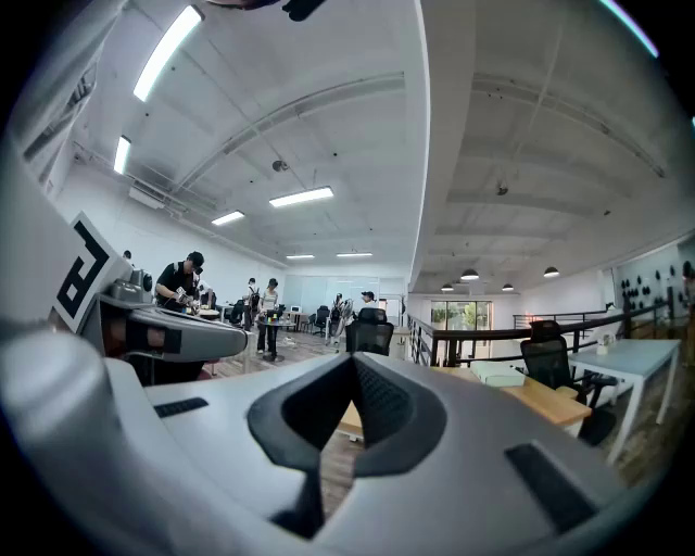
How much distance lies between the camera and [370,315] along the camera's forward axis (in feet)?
6.397

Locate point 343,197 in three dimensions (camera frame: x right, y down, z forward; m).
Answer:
(-0.202, -1.858, 3.704)

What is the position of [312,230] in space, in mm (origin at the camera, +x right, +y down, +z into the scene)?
(-1394, -1518, 5499)

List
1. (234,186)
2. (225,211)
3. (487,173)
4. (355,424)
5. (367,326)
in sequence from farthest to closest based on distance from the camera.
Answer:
1. (225,211)
2. (234,186)
3. (487,173)
4. (367,326)
5. (355,424)

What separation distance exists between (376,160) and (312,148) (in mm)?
1155

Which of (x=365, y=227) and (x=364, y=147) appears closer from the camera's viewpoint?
(x=364, y=147)

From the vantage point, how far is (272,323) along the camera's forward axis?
2892 mm

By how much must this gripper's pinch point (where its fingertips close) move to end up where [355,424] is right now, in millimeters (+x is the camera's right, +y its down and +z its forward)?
(19, 451, 326)

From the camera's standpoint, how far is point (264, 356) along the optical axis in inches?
112.49

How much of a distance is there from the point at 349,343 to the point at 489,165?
3.844 metres

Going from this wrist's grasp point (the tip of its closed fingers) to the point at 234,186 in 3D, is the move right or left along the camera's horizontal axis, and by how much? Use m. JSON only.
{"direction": "left", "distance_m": 2.905}

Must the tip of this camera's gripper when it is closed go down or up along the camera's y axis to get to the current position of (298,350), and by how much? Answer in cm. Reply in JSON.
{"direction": "down", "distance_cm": 183.3}

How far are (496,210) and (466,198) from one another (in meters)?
1.003

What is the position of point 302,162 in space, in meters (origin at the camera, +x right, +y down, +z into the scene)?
(-0.951, -2.144, 2.694)

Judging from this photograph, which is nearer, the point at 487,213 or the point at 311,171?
the point at 311,171

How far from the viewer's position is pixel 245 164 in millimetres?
2617

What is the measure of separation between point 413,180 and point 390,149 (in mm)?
914

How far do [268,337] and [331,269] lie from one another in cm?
379.9

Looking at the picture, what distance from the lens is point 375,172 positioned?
2.874 metres

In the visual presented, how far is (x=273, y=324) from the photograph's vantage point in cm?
282.7

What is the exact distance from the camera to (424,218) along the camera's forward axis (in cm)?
166.2

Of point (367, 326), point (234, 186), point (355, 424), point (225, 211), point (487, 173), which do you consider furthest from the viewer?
point (225, 211)

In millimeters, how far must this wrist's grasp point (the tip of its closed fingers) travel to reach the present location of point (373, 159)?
3275

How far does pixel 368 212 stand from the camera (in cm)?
425.7

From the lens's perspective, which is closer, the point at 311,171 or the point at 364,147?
the point at 364,147

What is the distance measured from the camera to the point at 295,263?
6903 millimetres

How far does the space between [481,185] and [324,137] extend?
10.638 ft
